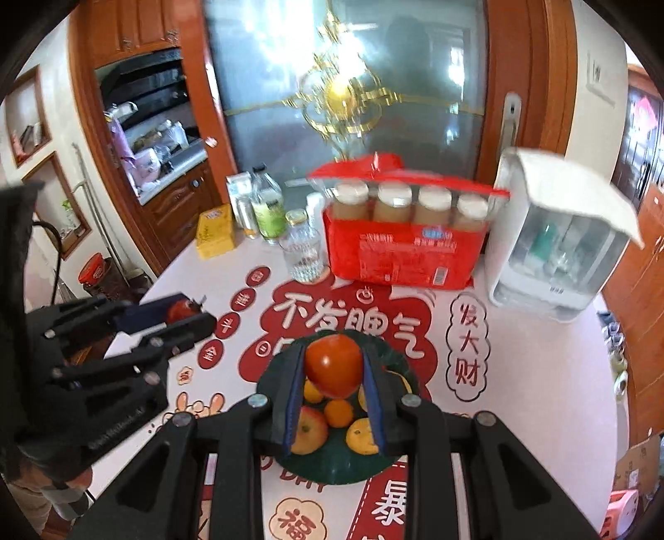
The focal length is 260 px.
[INFO] larger camera distance the spot at x=240, y=125 or the plate: The spot at x=240, y=125.
[INFO] depth to the spot at x=237, y=412: 70 millimetres.
[INFO] estimated 3D distance, the spot at x=321, y=255 to the orange-red round fruit near x=333, y=365: 420 millimetres.
[INFO] closer: the spot at x=444, y=332 or the spot at x=230, y=124: The spot at x=444, y=332.
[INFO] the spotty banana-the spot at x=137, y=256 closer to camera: No spotty banana in this image.
